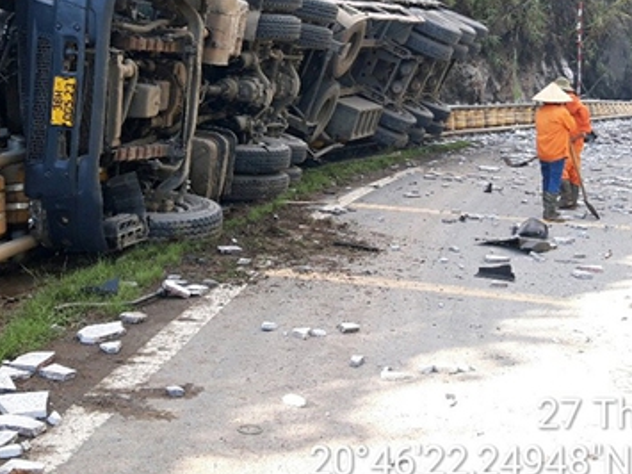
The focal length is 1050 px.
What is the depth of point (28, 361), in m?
4.730
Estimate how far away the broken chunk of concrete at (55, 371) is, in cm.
462.1
